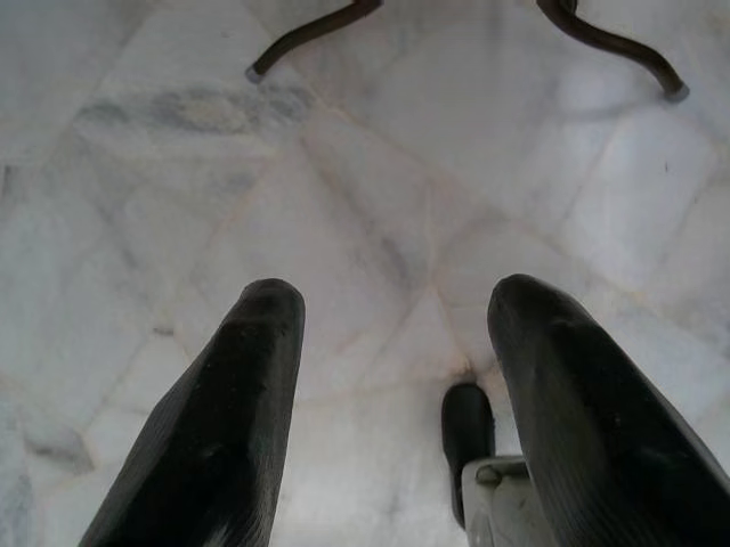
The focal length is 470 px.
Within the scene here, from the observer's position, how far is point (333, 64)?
0.752 m

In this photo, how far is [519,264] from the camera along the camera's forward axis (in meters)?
0.678

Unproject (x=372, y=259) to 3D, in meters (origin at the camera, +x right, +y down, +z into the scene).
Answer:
(0.005, -0.020, 0.703)

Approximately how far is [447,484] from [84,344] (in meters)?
0.613

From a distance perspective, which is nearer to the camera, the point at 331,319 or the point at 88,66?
the point at 331,319

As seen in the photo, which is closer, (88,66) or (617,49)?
(617,49)

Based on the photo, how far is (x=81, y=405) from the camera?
741mm

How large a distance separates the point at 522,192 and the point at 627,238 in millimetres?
164

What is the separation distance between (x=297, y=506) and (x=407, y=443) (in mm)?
189

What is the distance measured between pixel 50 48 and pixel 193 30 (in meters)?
0.289

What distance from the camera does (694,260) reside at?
0.656 m

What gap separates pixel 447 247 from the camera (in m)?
0.691

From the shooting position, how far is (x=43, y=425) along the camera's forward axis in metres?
0.743

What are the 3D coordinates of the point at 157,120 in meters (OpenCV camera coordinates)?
(-0.364, -0.263, 0.794)

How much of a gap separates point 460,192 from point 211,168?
403 mm

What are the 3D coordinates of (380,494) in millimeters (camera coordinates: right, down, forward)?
(16, 320, 665)

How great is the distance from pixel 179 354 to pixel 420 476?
0.413 m

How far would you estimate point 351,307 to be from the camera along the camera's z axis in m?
0.697

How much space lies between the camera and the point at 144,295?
747mm

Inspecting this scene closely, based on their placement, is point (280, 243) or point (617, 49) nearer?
point (617, 49)

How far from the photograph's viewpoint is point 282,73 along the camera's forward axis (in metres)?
0.762
